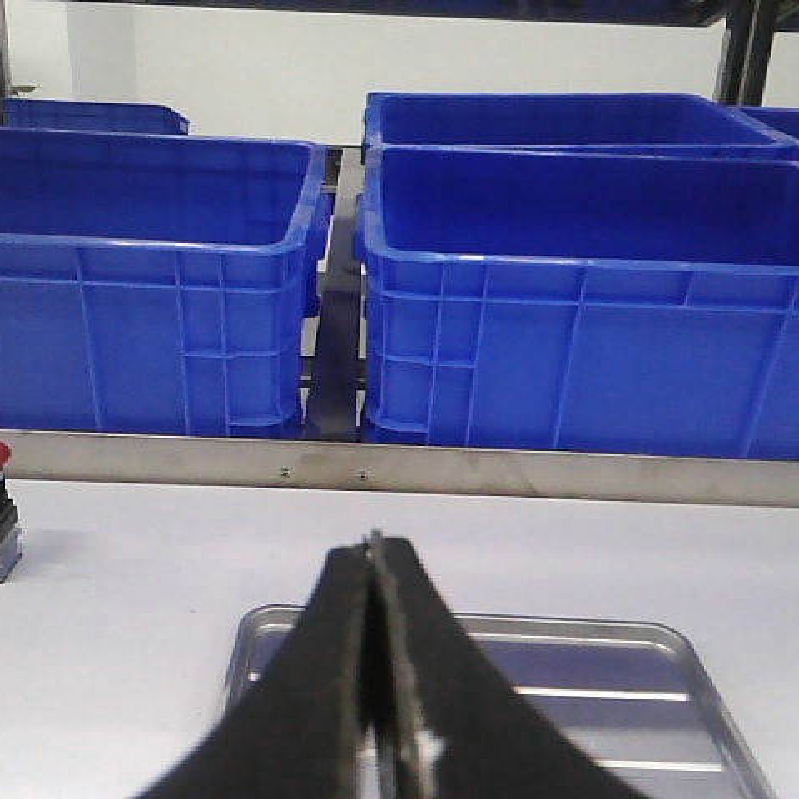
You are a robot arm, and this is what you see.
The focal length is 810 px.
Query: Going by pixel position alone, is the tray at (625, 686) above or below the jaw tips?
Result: below
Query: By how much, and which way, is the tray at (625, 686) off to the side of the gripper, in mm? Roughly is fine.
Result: right 130
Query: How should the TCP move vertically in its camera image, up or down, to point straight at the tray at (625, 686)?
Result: down
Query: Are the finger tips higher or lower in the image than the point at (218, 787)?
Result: higher
